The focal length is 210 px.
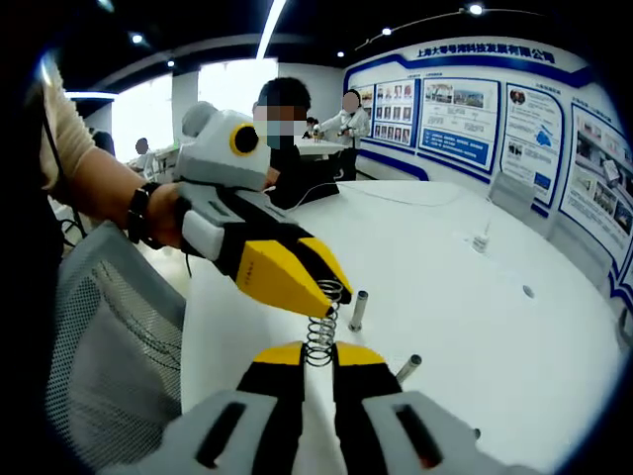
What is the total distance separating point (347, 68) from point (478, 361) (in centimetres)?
512.7

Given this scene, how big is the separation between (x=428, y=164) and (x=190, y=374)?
293.7 centimetres

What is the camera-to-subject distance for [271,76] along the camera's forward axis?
315.4 centimetres

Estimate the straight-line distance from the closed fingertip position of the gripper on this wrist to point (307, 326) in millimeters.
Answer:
118

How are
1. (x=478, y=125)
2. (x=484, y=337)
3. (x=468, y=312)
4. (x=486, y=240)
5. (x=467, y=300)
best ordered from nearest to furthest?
(x=484, y=337) < (x=468, y=312) < (x=467, y=300) < (x=486, y=240) < (x=478, y=125)

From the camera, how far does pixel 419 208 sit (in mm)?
578

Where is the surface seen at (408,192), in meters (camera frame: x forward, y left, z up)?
(0.714, -0.334, 0.195)

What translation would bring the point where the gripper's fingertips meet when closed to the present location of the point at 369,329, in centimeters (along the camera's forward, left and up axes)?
(10.8, -5.6, -4.1)

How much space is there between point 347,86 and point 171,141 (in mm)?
3911

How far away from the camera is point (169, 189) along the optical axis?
150 millimetres

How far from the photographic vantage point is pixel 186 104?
2.843 metres

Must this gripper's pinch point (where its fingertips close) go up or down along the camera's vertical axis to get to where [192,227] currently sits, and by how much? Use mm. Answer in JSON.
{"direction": "up", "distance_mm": 72}

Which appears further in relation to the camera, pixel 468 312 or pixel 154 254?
pixel 154 254

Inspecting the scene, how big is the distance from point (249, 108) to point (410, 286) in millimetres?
4417

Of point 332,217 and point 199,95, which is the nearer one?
point 332,217

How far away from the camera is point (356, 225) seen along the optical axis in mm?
465

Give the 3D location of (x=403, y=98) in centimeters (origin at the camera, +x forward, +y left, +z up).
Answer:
(234.1, -122.8, 215.6)

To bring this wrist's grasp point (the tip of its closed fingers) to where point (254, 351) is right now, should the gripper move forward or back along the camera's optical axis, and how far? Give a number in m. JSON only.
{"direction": "forward", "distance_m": 0.075}

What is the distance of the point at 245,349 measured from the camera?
0.660 ft

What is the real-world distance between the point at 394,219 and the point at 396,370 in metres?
0.387

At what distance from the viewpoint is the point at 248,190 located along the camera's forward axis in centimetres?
17.5

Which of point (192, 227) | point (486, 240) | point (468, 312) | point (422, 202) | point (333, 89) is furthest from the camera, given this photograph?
point (333, 89)

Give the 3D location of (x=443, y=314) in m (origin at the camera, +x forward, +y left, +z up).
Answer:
(0.246, -0.175, -0.099)

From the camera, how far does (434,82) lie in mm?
1721

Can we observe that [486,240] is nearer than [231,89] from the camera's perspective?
Yes

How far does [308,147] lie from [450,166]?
5.506 ft

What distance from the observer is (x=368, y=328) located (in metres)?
0.235
